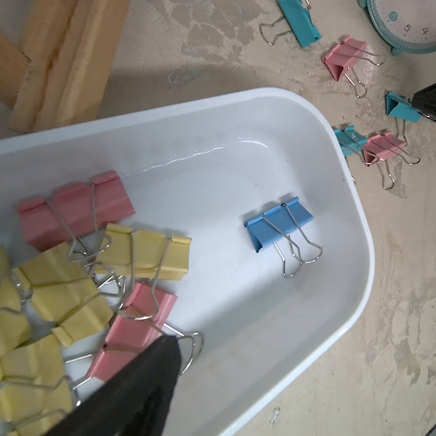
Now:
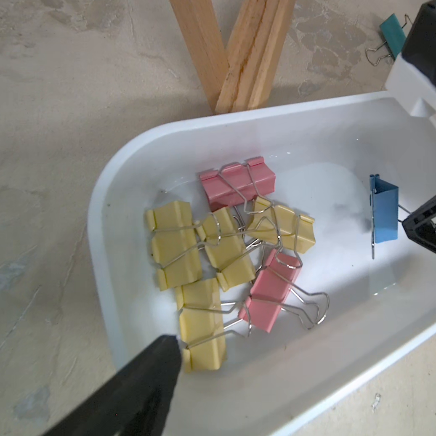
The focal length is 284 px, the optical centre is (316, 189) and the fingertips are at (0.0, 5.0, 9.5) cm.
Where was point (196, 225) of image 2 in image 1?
[13, 274]
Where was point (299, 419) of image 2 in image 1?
out of view
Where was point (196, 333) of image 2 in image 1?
[23, 411]
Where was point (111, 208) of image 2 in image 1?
out of view
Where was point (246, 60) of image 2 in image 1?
[57, 51]
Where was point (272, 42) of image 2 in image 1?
[93, 25]
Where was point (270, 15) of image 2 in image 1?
out of view
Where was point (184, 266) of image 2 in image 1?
out of view
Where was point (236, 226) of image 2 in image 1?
[76, 266]
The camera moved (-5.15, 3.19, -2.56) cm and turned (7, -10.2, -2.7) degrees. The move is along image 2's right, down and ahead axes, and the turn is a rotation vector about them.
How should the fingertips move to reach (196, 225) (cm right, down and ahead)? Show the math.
In image 1: (13, 274)
Lens distortion: small
Corrected for the turn = (13, 274) rotated by (-7, 10.2, 2.7) degrees = (92, 285)
Parallax in x = 92 - 196 = -104 px
Pixels from centre = 92 - 316 = -224 px
Depth = (focal length * move right - pixels from centre * move ahead) / parallax = (284 * (-5.15) - (-224) * (-2.56)) / (-104) = (-1462.6 - 573.44) / (-104) = -2036.04 / (-104) = 19.6 cm
Right of the camera = (x - centre x) * depth / focal length = (196 - 316) * 19.6 / 284 = -8.3 cm
Down from the camera = (y - centre y) * depth / focal length = (225 - 189) * 19.6 / 284 = 2.5 cm
Offset = (right, down, depth) - fingertips = (-8.3, 2.5, 19.6) - (0.0, 5.0, 9.5) = (-8.3, -2.5, 10.1) cm
Between the fingers? no
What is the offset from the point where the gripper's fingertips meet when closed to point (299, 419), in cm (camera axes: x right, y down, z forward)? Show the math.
In image 1: out of view, so can't triangulate
Estimated depth ~ 14.4 cm
Right of the camera ~ -0.9 cm
Down from the camera ~ 11.0 cm
Offset = (right, down, depth) - fingertips = (-0.9, 11.0, 14.4) - (0.0, 5.0, 9.5) = (-0.9, 6.0, 4.9) cm
Between the fingers? no
